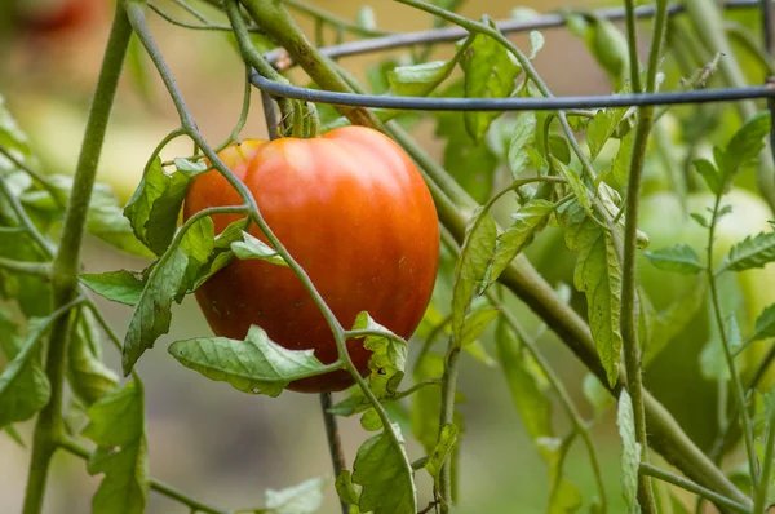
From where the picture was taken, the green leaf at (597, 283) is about 47.2 centimetres away.
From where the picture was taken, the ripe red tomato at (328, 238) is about 49.0 centimetres away.
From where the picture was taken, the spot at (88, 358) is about 64.0 centimetres away.
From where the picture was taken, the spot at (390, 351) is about 47.2 centimetres away.
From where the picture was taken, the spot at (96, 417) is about 58.9 centimetres away.
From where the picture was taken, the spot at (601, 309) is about 47.1 centimetres away.
